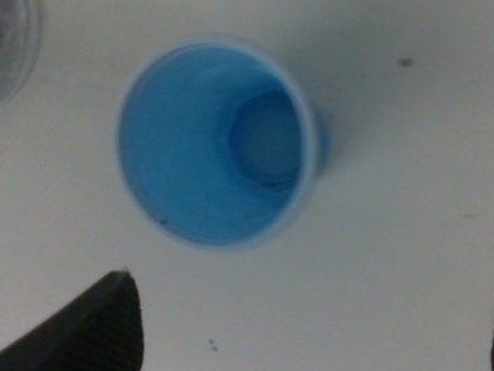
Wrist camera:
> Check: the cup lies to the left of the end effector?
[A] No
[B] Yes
[B]
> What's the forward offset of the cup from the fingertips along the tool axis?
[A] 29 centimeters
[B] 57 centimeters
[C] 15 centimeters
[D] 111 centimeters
[C]
